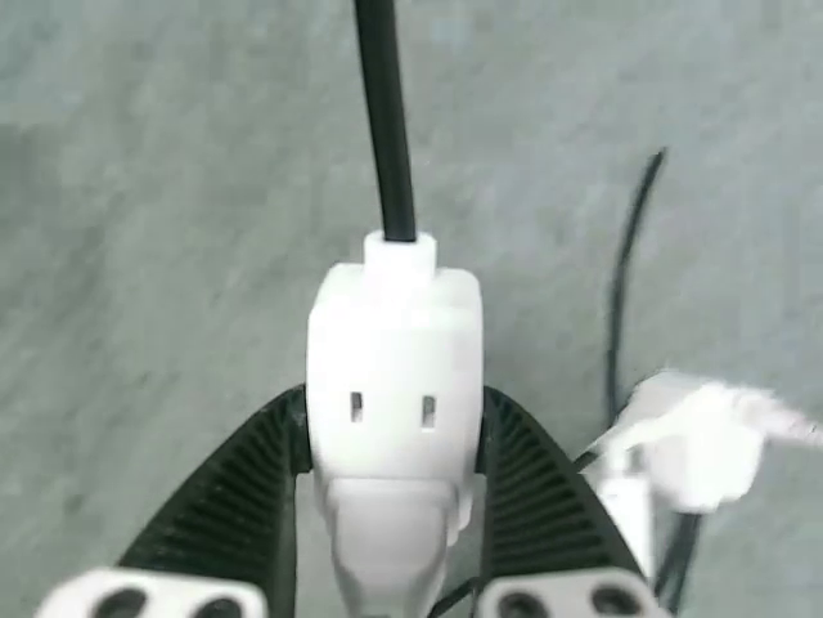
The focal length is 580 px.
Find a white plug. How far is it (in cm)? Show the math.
Location: (395, 322)
Opposite edges: (309, 422), (478, 428)
Span in the image = √((478 - 309)² + (428 - 422)²) = 169 px
True span ≈ 3.4 cm
Distance = focal length · true span / span in the image = 580 · 3.4 / 169 = 11.7 cm
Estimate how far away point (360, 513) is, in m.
0.115
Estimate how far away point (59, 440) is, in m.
0.181
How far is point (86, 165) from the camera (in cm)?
17.5
